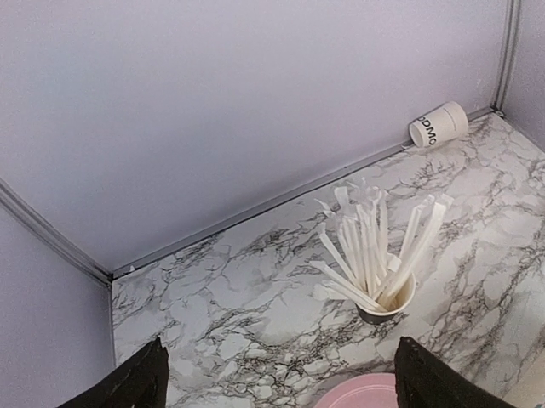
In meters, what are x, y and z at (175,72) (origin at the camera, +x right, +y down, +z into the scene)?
(-0.157, -0.211, 0.390)

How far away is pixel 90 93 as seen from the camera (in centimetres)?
35.7

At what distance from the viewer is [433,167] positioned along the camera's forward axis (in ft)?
1.863

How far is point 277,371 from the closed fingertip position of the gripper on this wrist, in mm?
371

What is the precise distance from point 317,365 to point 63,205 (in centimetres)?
55.6

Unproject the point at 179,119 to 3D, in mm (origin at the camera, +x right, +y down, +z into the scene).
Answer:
(-165, -152, 447)

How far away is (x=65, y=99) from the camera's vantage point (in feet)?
1.130

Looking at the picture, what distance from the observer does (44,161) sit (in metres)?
0.394

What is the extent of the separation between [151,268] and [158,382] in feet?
1.885

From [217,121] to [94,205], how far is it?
0.300 metres

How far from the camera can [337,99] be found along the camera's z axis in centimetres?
51.5

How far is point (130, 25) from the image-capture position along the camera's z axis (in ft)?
1.032

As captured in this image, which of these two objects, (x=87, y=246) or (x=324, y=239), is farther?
(x=87, y=246)

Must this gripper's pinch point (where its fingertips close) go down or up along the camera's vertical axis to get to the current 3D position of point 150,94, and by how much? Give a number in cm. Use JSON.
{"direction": "up", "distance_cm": 23.5}

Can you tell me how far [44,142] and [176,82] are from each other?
258 mm

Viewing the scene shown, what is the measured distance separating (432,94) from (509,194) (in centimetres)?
28.7

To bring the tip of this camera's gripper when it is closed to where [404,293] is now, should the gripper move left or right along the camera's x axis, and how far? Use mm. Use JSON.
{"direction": "right", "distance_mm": 167}

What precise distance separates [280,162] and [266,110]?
0.126 m

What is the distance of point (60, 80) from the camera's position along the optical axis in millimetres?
321

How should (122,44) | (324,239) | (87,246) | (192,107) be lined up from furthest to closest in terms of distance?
(87,246) > (192,107) > (122,44) > (324,239)

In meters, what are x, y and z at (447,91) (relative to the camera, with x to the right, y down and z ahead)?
(0.414, -0.289, 0.577)

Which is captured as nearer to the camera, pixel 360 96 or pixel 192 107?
pixel 192 107

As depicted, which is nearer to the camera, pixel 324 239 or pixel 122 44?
pixel 324 239

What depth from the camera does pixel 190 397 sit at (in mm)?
402

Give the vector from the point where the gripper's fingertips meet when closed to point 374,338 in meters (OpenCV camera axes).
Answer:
(0.148, 0.147, 0.305)

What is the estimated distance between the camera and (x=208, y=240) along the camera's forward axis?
602mm

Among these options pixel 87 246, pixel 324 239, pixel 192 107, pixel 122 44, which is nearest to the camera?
pixel 324 239
